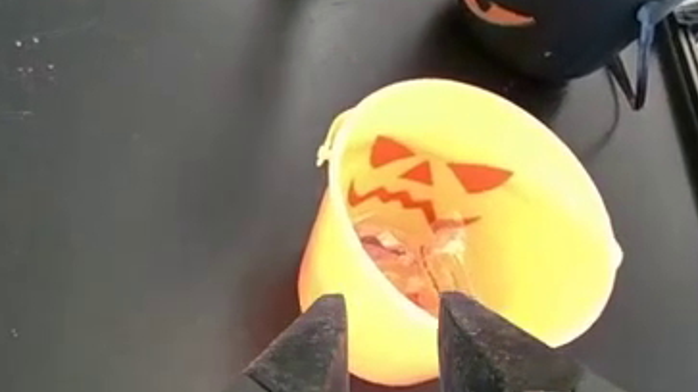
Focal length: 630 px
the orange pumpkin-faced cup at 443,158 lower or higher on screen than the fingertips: higher
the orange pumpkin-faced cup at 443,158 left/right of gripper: right
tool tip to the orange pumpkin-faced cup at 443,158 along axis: 25 cm
